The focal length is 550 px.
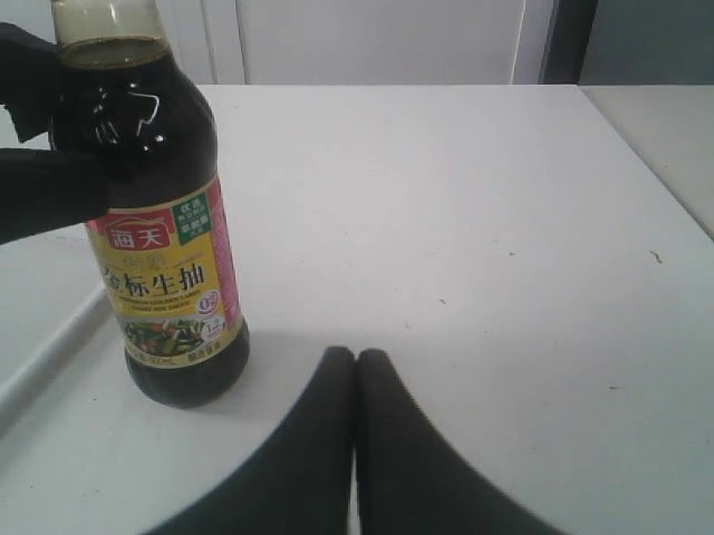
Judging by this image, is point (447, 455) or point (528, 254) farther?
point (528, 254)

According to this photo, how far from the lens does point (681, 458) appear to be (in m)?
0.280

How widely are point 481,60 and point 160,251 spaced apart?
38.56 inches

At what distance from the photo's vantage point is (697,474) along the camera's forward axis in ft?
0.894

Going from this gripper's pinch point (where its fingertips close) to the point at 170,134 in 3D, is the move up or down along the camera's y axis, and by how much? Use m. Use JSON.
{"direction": "up", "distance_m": 0.074}

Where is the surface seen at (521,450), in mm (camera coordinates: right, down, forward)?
(85, 107, 284)

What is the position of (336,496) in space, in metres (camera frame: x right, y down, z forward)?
(-0.002, 0.030, 0.066)

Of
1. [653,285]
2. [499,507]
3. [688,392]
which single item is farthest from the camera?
[653,285]

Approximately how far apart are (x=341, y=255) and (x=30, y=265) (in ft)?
0.748

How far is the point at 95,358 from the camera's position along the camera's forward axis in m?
0.338

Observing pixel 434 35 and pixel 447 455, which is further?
pixel 434 35

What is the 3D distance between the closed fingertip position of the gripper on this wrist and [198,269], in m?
0.150

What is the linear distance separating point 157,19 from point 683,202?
44.2 centimetres

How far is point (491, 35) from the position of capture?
1.055m

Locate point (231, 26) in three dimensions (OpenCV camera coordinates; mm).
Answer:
(-232, -407, 1037)

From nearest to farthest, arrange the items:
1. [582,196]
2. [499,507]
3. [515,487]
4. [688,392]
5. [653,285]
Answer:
[499,507]
[515,487]
[688,392]
[653,285]
[582,196]

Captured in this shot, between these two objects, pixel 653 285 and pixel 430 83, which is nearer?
pixel 653 285

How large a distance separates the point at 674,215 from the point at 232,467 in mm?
391

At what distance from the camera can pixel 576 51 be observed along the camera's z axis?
40.53 inches

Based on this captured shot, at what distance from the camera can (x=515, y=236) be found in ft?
1.422

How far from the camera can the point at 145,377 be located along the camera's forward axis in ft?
0.924

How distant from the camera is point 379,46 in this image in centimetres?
106.2

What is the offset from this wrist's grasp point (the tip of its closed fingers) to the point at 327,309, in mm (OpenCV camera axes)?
(-18, 13, 250)

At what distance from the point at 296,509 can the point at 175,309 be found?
208mm

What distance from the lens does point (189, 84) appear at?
0.752 feet

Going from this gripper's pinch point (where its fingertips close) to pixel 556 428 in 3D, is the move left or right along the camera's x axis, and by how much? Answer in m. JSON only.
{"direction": "right", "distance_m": 0.107}

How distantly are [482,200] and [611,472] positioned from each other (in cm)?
25.4
